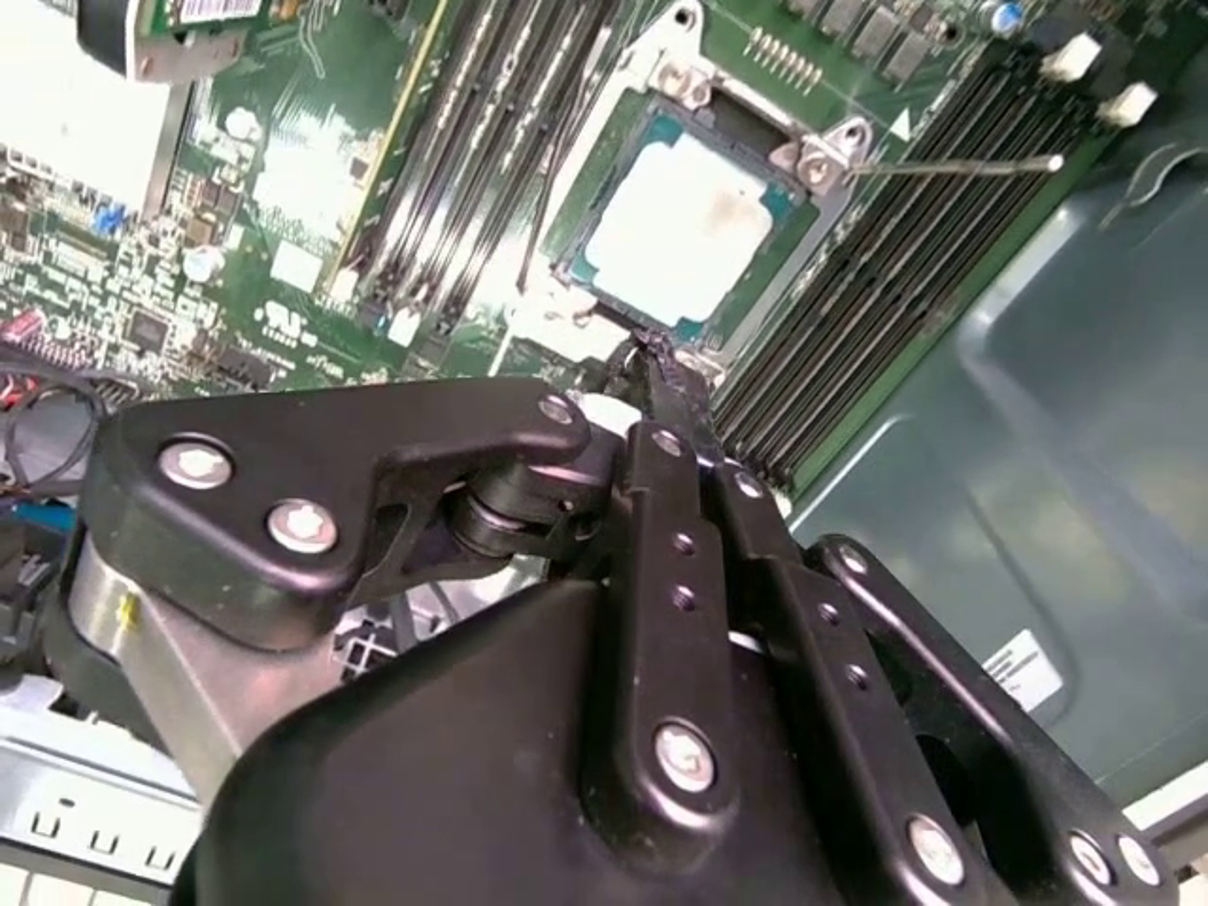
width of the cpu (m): 0.044
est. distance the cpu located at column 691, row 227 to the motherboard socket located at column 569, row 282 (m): 0.040
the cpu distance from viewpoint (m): 0.214
